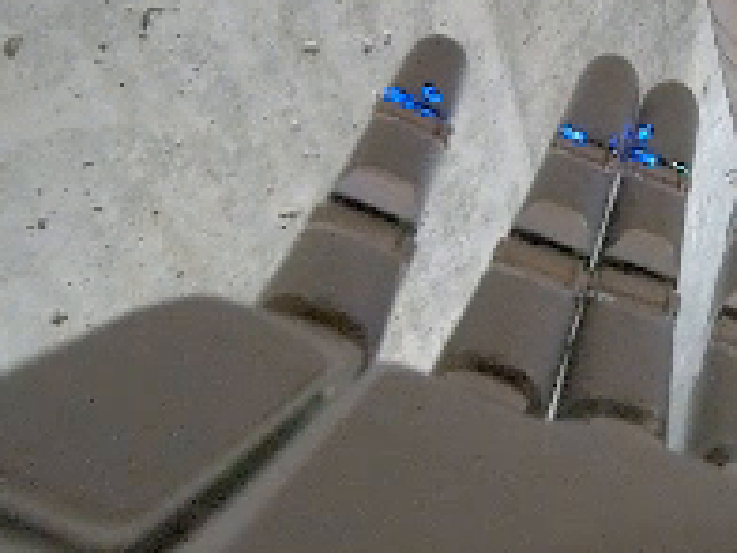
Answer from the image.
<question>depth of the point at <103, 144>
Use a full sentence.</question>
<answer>The range from the camera to the point at <103, 144> is 45.8cm.</answer>
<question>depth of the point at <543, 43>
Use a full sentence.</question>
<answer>The range from the camera to the point at <543, 43> is 67.0cm.</answer>
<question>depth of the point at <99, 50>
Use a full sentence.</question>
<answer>The range from the camera to the point at <99, 50> is 44.2cm.</answer>
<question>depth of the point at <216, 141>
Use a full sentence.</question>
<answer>The range from the camera to the point at <216, 141> is 49.6cm.</answer>
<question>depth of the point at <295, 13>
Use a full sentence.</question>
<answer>The range from the camera to the point at <295, 13> is 50.4cm.</answer>
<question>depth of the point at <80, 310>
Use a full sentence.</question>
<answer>The range from the camera to the point at <80, 310> is 47.7cm.</answer>
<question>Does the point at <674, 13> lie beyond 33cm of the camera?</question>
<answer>yep</answer>
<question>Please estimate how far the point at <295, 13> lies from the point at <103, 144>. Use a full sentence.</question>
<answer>The actual distance between the point at <295, 13> and the point at <103, 144> is close to 11.6cm.</answer>
